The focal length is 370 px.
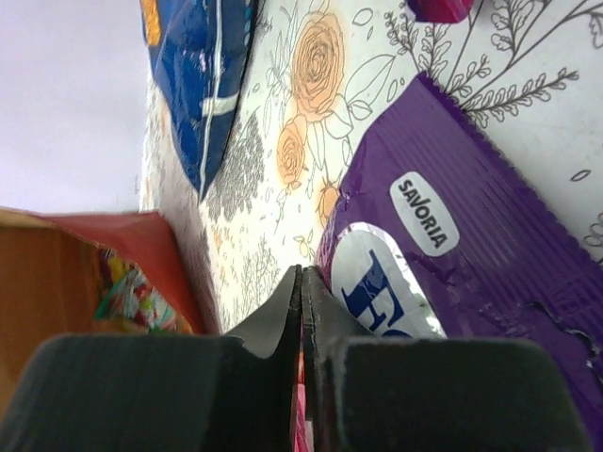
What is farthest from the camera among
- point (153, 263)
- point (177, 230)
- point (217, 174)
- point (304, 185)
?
point (177, 230)

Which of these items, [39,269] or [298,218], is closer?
[298,218]

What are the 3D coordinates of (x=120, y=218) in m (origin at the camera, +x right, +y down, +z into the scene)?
(-0.200, -0.012, 0.396)

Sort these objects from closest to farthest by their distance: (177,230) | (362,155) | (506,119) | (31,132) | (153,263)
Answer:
(506,119)
(362,155)
(153,263)
(177,230)
(31,132)

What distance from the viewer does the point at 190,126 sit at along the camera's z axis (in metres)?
0.225

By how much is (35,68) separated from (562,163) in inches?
24.07

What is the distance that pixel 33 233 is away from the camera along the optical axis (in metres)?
0.431

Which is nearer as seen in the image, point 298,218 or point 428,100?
point 428,100

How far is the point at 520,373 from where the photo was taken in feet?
0.104

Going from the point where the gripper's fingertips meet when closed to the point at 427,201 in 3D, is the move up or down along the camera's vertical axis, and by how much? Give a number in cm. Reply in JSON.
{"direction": "up", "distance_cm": 2.6}

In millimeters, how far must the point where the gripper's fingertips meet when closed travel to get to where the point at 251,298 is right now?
97

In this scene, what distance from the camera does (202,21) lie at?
0.569 feet

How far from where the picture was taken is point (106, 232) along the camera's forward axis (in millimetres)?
317

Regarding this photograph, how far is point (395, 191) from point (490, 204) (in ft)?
0.091

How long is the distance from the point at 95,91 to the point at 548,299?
2.080 ft

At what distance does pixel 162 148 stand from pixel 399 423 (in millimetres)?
487

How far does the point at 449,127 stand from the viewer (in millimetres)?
90

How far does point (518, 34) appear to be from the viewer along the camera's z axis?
7.6 centimetres

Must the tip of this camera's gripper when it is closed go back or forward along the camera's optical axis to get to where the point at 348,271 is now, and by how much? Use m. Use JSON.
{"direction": "back", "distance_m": 0.027}

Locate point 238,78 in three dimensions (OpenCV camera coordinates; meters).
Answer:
(-0.036, -0.083, 0.200)

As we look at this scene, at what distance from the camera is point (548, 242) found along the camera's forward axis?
0.073 meters

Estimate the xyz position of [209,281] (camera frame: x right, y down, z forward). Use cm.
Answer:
(-8.4, 4.5, 32.7)

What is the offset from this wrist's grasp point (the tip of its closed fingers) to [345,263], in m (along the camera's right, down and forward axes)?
(0.014, -0.008, -0.026)

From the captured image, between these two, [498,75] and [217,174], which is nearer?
[498,75]

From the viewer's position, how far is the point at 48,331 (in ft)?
1.404

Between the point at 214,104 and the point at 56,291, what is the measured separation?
389mm

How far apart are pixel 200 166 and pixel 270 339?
0.188 m
